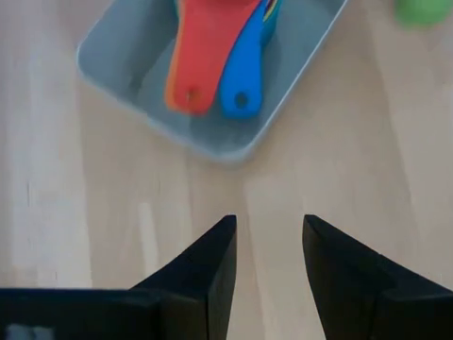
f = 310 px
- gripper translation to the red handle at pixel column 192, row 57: left by 4 cm; up by 6 cm; forward by 13 cm
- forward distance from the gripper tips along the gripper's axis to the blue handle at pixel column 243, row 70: 13 cm
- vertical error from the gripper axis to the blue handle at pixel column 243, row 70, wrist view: up by 5 cm
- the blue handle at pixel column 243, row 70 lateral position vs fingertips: left by 1 cm
